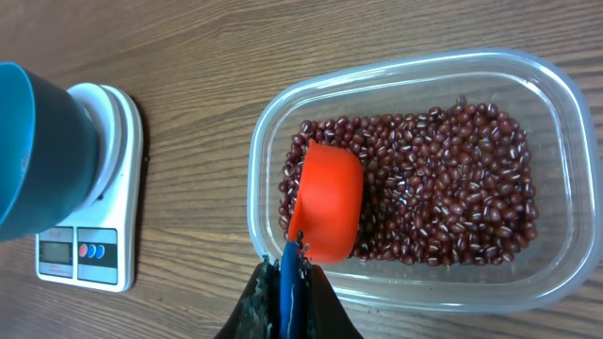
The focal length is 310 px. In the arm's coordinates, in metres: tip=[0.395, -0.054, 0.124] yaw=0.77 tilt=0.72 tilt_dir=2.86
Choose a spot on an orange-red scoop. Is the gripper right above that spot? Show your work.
Orange-red scoop: at (327, 201)
Going straight down, the gripper lands at: (366, 253)
Error right in the picture: about -0.007 m
Error up in the picture: about 0.027 m
Picture right, in the arm's axes = (cos(yaw), sin(yaw)) = (cos(0.77), sin(0.77)) = (0.718, 0.696)
Picture up, in the arm's axes = (-sin(yaw), cos(yaw)) = (-0.696, 0.718)
Move = error right * picture right + error up * picture up = -0.007 * (0.718, 0.696) + 0.027 * (-0.696, 0.718) = (-0.024, 0.015) m
Target = tip + move = (0.395, -0.054) + (-0.024, 0.015) = (0.371, -0.039) m
Length of the move = sqrt((-0.024)^2 + 0.015^2) = 0.028 m
Lined up (within 0.02 m)? 0.028 >= 0.02, so no
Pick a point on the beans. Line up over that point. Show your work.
Beans: at (443, 179)
Going straight down, the gripper lands at: (366, 253)
Error right in the picture: about 0.045 m
Error up in the picture: about 0.044 m
Picture right, in the arm's axes = (cos(yaw), sin(yaw)) = (cos(0.77), sin(0.77)) = (0.718, 0.696)
Picture up, in the arm's axes = (-sin(yaw), cos(yaw)) = (-0.696, 0.718)
Move = error right * picture right + error up * picture up = 0.045 * (0.718, 0.696) + 0.044 * (-0.696, 0.718) = (0.002, 0.063) m
Target = tip + move = (0.395, -0.054) + (0.002, 0.063) = (0.397, 0.009) m
Length of the move = sqrt(0.002^2 + 0.063^2) = 0.063 m
Lined up to begin with (within 0.02 m)? 0.063 >= 0.02, so no
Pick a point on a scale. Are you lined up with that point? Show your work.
Scale: at (95, 226)
Going straight down, the gripper lands at: (366, 253)
Error right in the picture: about -0.280 m
Error up in the picture: about 0.012 m
Picture right, in the arm's axes = (cos(yaw), sin(yaw)) = (cos(0.77), sin(0.77)) = (0.718, 0.696)
Picture up, in the arm's axes = (-sin(yaw), cos(yaw)) = (-0.696, 0.718)
Move = error right * picture right + error up * picture up = -0.280 * (0.718, 0.696) + 0.012 * (-0.696, 0.718) = (-0.209, -0.186) m
Target = tip + move = (0.395, -0.054) + (-0.209, -0.186) = (0.186, -0.240) m
Length of the move = sqrt((-0.209)^2 + (-0.186)^2) = 0.280 m
Lined up (within 0.02 m)? 0.280 >= 0.02, so no
